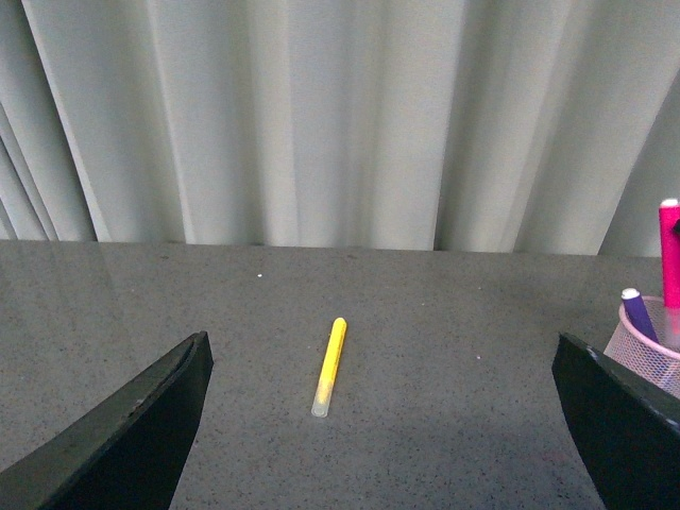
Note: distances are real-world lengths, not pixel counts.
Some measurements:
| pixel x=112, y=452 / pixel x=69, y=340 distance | 19.5 in |
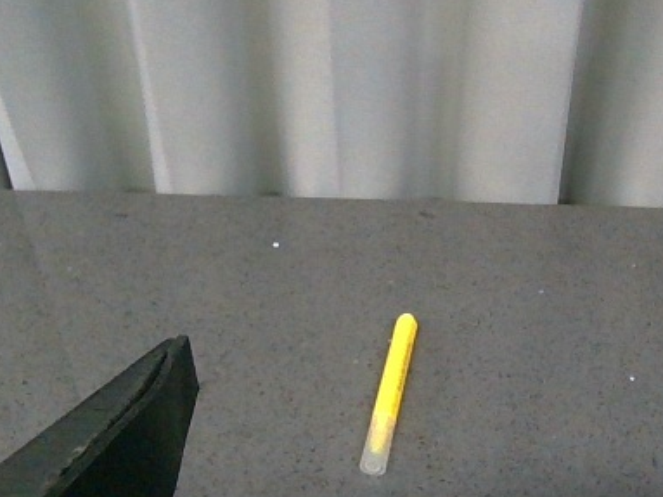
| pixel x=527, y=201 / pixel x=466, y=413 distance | 11.0 in |
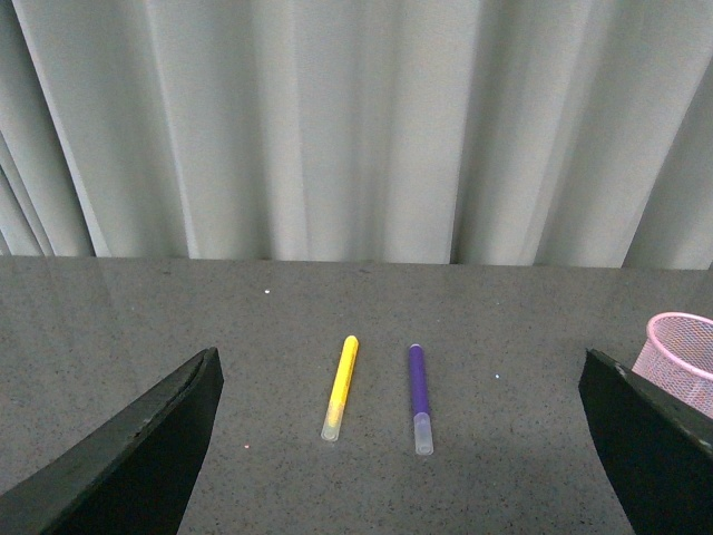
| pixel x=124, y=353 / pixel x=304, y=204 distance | 11.3 in |
